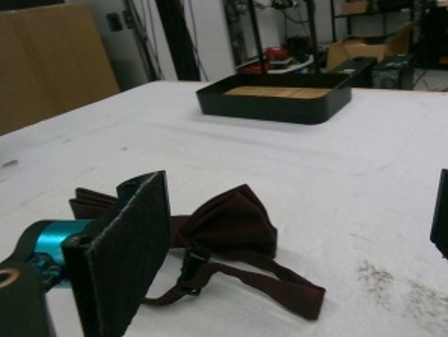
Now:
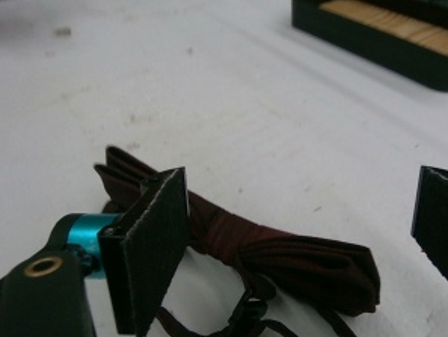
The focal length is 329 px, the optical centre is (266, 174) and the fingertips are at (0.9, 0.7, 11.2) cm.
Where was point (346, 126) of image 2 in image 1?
[252, 160]
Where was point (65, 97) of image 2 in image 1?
[24, 203]
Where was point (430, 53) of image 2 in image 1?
[296, 101]
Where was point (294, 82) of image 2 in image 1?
[210, 146]
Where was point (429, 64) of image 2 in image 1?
[299, 108]
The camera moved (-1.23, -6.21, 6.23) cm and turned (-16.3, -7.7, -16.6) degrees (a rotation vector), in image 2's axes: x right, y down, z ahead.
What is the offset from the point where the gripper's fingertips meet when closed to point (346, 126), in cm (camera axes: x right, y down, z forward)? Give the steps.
Same point in image 1: (252, 160)
Lens distortion: small
Without the rotation = (252, 160) rotated by (16.3, 7.7, 16.6) degrees = (315, 66)
Disparity in y = 66 - 126 = -60 px
Pixels from centre = 66 - 174 = -108 px
Depth = (focal length · move down - pixels from centre · move ahead) / disparity = (329 · (-6.21) - (-108) · 6.23) / (-60) = (-2043.09 - (-672.84)) / (-60) = -1370.25 / (-60) = 22.8 cm
Right of the camera = (x - centre x) · depth / focal length = (346 - 266) · 22.8 / 329 = 5.5 cm
Down from the camera = (y - centre y) · depth / focal length = (126 - 174) · 22.8 / 329 = -3.3 cm
From the fingertips = (right, down, depth) - fingertips = (5.5, -3.3, 22.8) - (0.9, 0.7, 11.2) = (4.6, -4.0, 11.6) cm
Between the fingers? no
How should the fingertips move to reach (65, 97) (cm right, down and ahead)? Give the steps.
Same point in image 1: (24, 203)
Lens distortion: small
Without the rotation = (24, 203) rotated by (16.3, 7.7, 16.6) degrees = (92, 49)
Disparity in y = 49 - 97 = -48 px
Pixels from centre = 49 - 174 = -125 px
Depth = (focal length · move down - pixels from centre · move ahead) / disparity = (329 · (-6.21) - (-125) · 6.23) / (-48) = (-2043.09 - (-778.75)) / (-48) = -1264.34 / (-48) = 26.3 cm
Right of the camera ≈ -16.3 cm
Down from the camera ≈ -6.2 cm
From the fingertips = (right, down, depth) - fingertips = (-16.3, -6.2, 26.3) - (0.9, 0.7, 11.2) = (-17.2, -6.9, 15.1) cm
Between the fingers? no
